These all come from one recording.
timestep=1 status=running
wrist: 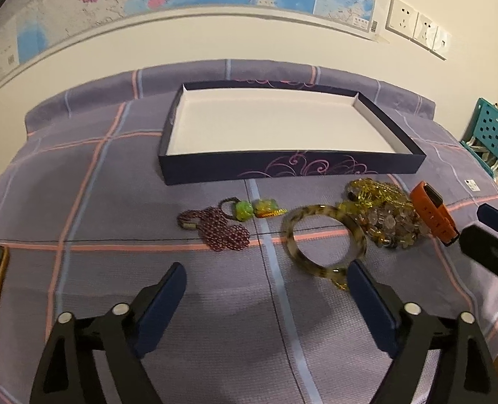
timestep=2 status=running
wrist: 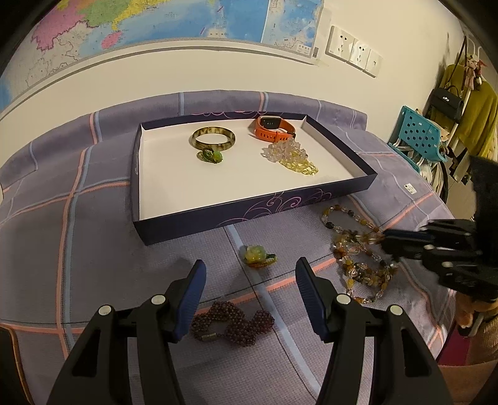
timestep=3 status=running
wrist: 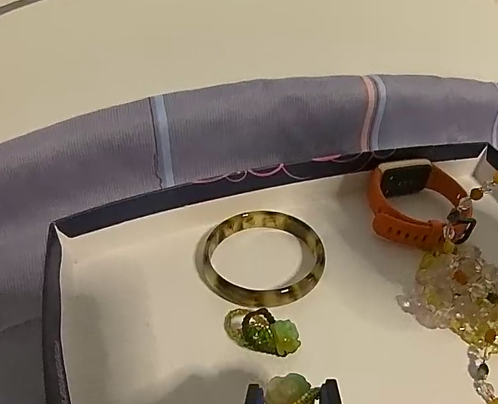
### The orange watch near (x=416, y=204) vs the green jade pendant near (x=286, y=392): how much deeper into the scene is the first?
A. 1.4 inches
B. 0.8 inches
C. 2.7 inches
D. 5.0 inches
D. 5.0 inches

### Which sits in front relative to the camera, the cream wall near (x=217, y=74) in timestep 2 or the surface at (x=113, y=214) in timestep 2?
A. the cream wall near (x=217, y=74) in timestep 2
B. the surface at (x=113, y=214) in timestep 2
B. the surface at (x=113, y=214) in timestep 2

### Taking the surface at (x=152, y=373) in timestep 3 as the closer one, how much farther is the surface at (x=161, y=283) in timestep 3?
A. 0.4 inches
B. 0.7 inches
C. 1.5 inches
C. 1.5 inches

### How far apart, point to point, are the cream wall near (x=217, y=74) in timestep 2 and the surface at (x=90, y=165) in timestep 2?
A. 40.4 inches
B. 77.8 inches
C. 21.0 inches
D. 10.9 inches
D. 10.9 inches

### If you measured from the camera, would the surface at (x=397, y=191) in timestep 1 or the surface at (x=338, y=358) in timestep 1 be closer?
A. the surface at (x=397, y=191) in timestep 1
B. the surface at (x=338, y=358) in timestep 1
B. the surface at (x=338, y=358) in timestep 1

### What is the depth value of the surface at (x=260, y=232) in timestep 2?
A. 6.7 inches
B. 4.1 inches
A. 6.7 inches

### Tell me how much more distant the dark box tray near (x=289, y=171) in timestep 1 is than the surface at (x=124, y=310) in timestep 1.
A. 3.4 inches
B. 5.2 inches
B. 5.2 inches

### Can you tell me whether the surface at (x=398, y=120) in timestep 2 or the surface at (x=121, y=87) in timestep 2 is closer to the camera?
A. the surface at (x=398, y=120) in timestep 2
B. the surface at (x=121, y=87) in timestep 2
B. the surface at (x=121, y=87) in timestep 2

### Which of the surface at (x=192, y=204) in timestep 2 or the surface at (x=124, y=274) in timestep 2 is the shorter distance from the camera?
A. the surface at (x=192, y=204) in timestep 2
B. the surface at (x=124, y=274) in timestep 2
B. the surface at (x=124, y=274) in timestep 2

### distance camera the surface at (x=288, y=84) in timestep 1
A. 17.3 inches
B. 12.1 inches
B. 12.1 inches

